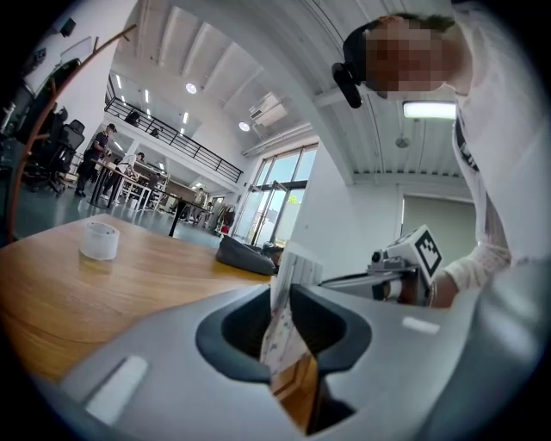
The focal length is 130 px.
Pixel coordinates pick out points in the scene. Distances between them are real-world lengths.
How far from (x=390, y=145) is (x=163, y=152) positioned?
680.3 centimetres

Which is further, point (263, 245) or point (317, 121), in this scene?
point (263, 245)

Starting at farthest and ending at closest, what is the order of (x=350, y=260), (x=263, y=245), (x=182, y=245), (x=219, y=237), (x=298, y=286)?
(x=219, y=237) > (x=263, y=245) > (x=350, y=260) > (x=182, y=245) > (x=298, y=286)

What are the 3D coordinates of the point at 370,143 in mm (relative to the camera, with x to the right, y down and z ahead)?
(1573, -1312, 1735)

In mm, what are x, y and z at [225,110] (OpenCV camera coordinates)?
(-2253, -4824, 4470)

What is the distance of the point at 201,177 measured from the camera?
547.5 centimetres

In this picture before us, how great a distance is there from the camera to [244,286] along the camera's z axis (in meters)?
0.42

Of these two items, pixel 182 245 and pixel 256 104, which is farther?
pixel 256 104

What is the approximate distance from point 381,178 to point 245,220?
165.47 inches

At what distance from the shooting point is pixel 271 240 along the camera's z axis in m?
4.09

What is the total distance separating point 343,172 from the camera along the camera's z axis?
2447 millimetres

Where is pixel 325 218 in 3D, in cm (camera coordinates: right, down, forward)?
(110.5, -5.7, 292.9)

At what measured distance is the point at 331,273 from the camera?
8.071ft

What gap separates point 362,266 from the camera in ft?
7.03

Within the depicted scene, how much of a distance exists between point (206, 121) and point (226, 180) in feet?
9.43

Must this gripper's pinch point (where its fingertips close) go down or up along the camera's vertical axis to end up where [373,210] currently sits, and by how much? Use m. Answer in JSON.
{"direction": "up", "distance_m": 0.261}

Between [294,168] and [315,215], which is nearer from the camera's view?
[315,215]

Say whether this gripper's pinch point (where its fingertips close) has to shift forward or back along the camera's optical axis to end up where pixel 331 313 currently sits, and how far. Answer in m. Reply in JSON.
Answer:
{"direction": "back", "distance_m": 0.051}

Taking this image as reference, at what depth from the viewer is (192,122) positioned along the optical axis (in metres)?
4.11

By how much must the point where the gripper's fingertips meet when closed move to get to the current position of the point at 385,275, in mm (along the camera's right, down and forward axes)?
(134, 19, 26)

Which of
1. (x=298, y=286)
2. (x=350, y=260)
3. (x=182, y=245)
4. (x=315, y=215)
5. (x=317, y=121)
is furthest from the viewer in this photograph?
(x=315, y=215)

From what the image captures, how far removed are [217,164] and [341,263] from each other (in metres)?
6.15

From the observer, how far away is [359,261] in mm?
2201

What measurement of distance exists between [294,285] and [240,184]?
645.2 cm

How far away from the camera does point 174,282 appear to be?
10.37 inches

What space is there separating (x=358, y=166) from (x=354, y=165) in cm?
9.5

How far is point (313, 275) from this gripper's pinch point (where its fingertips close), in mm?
32
